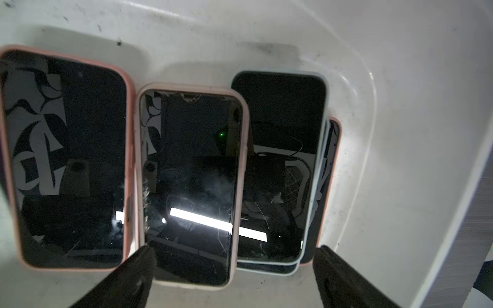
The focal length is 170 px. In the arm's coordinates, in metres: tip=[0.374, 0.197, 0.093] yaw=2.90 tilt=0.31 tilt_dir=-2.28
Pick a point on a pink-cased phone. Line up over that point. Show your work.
Pink-cased phone: at (129, 184)
Spot straight below the gripper: (234, 213)
Gap right in the image ≈ -0.077 m
Gap up in the image ≈ 0.022 m
Image right, in the arm's axes = (cos(yaw), sin(yaw)) = (cos(2.90), sin(2.90)) = (-0.971, 0.239)
Image up, in the arm's axes = (-sin(yaw), cos(yaw)) = (-0.239, -0.971)
Move = gap right · image right + gap up · image up = -0.077 · (-0.971, 0.239) + 0.022 · (-0.239, -0.971) = (0.070, -0.040) m
New position = tip + move = (0.374, 0.197) + (0.070, -0.040) = (0.444, 0.157) m
Distance to move = √(0.070² + (-0.040)²) = 0.081 m
Lined up already (within 0.02 m)? 0.081 ≥ 0.02, so no
